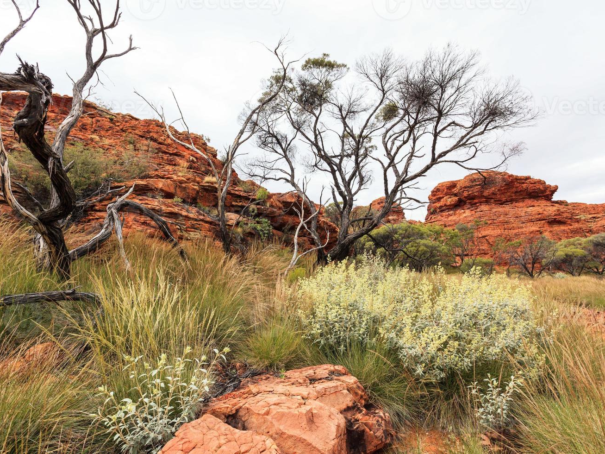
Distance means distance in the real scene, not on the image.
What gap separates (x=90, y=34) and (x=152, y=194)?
13.9 feet

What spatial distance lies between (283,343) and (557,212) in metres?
48.5

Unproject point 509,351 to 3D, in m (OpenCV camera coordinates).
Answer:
(2.19, 1.32, 2.97)

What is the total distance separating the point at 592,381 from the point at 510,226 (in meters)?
43.0

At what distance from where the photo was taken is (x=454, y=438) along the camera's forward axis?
2117 mm

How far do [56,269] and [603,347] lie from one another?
6.68 m

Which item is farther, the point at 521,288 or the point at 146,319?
the point at 521,288

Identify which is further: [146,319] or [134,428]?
[146,319]

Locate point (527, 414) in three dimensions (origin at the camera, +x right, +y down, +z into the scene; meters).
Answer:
(1.99, 1.65, 2.47)

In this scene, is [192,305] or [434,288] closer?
[192,305]

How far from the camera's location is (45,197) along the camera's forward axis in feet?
22.3

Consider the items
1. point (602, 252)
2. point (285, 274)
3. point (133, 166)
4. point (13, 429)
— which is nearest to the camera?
point (13, 429)

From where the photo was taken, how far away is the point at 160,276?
352 cm

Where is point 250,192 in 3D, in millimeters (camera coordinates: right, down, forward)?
(-2088, -1390, 11198)

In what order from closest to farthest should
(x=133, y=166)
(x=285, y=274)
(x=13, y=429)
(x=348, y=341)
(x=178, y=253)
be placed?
(x=13, y=429)
(x=348, y=341)
(x=178, y=253)
(x=285, y=274)
(x=133, y=166)

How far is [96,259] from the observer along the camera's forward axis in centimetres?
455

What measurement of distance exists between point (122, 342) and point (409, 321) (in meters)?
2.75

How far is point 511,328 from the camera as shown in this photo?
3.37m

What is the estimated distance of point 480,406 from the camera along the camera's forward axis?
2.66m

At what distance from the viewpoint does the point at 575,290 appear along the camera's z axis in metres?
8.55

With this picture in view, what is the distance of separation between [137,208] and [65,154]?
513 cm

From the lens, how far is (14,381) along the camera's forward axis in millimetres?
1685

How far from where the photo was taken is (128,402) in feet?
5.01
